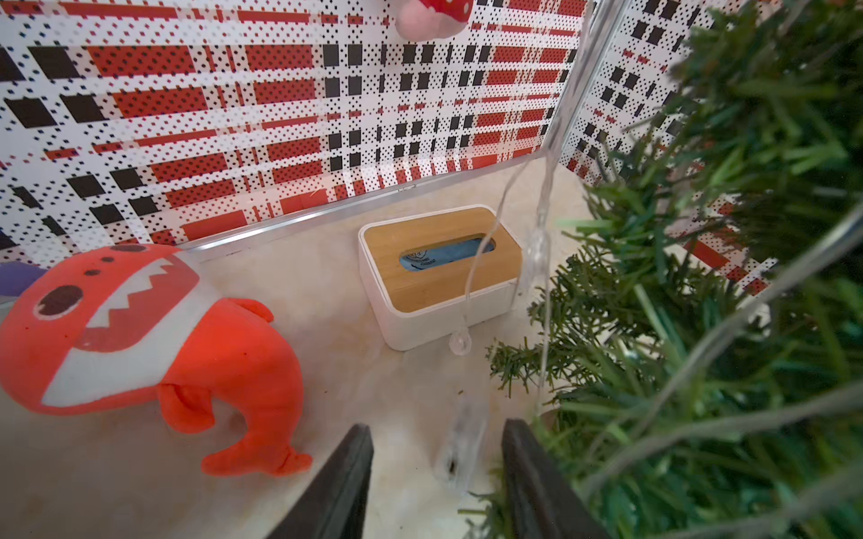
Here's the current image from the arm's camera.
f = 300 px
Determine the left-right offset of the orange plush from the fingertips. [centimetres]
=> left: 19.5
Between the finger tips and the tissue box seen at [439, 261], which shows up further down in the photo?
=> the finger tips
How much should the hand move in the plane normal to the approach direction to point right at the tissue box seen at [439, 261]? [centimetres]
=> right: 0.4; down: 5.4
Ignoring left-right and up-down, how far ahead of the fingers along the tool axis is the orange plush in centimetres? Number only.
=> 9.9
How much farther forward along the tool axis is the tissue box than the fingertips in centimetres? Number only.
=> 22.9
